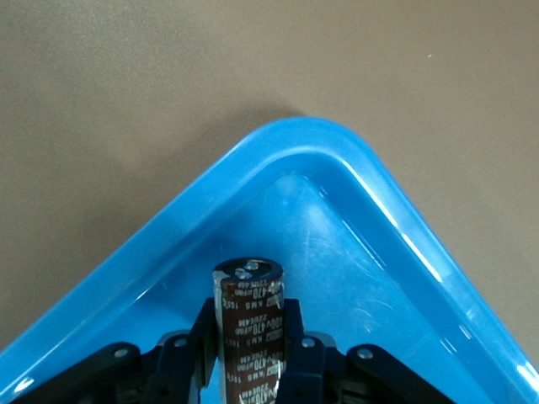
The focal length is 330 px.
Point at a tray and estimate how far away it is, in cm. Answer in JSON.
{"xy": [397, 228], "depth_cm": 13.3}
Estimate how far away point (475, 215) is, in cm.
17.2
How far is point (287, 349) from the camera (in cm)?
12.7
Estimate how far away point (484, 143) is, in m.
0.164
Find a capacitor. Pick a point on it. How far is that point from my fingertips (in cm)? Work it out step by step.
Where the fingertips would meet: at (251, 328), depth ≈ 16.4 cm
Capacitor: at (249, 323), depth ≈ 12.5 cm
Forward = object depth − fingertip depth = 12.5 − 16.4 = -3.9 cm
Right of the fingertips ≈ 0.2 cm
Down from the fingertips ≈ -1.7 cm
Straight-line distance = √(forward² + right² + down²) = √((-3.9)² + 0.2² + (-1.7)²) = 4.3 cm
